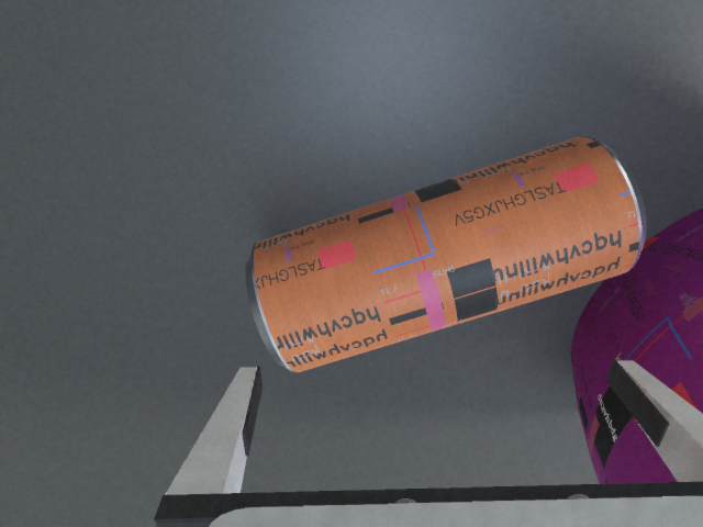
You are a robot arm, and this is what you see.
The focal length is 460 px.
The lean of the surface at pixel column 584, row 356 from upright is 21 degrees.
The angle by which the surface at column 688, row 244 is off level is 68 degrees.
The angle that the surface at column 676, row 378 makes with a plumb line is 11 degrees.
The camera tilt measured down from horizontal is 55 degrees.
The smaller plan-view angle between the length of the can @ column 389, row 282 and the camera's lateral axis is 17 degrees.
